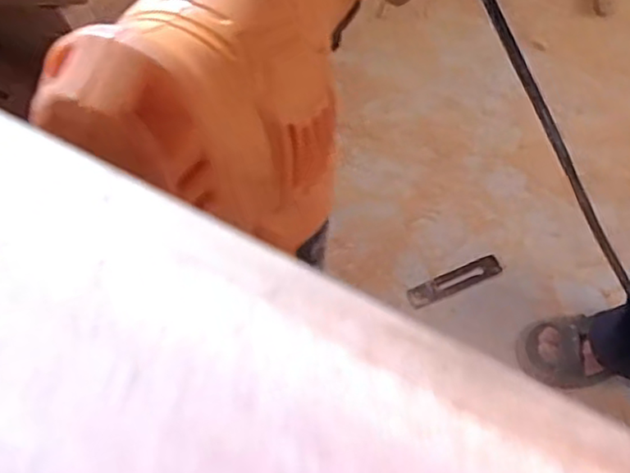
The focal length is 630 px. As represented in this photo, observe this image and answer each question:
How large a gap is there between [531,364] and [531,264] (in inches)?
8.23

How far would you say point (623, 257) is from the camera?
1.12 meters

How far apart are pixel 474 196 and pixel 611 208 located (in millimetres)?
247

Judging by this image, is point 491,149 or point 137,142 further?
point 491,149

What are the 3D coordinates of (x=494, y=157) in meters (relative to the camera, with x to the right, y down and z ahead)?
(0.359, -0.159, 1.260)

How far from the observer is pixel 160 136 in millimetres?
123

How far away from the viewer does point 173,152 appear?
0.411 ft

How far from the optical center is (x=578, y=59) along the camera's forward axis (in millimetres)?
1330

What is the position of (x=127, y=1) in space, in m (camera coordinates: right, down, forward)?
(-0.385, -0.482, 1.289)

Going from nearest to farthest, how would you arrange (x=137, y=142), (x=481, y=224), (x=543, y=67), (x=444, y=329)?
(x=137, y=142) < (x=444, y=329) < (x=481, y=224) < (x=543, y=67)

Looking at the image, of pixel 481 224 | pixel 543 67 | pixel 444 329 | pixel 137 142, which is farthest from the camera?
pixel 543 67

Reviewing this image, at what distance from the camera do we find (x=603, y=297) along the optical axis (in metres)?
1.04

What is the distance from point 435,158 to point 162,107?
1155 millimetres

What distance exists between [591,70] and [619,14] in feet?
0.59

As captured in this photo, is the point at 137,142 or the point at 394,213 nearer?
the point at 137,142

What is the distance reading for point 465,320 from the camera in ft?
3.46

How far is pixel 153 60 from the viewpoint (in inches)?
4.78

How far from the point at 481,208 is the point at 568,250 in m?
0.17

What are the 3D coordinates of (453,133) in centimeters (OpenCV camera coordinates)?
(27.6, -20.6, 125.6)

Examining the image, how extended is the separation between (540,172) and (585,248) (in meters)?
0.17

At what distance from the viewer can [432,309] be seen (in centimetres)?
107.2

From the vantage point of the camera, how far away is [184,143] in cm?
12.6

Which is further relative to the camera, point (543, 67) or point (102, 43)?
point (543, 67)
